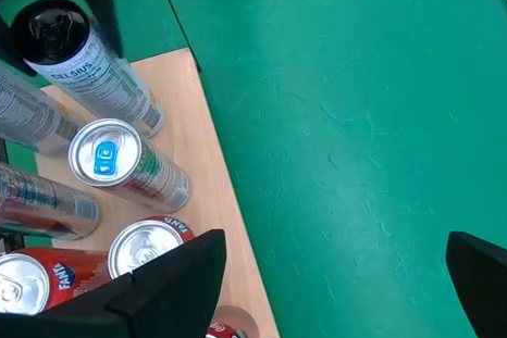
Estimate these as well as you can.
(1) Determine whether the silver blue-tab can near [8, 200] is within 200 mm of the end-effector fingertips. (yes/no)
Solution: No
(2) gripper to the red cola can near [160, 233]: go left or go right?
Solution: Going by the photo, left.
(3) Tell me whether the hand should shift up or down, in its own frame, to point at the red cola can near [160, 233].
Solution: You'd move down.
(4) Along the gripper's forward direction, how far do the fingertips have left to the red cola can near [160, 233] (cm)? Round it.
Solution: About 13 cm along the axis.
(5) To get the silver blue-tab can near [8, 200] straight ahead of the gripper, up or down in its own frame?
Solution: You'd move down.
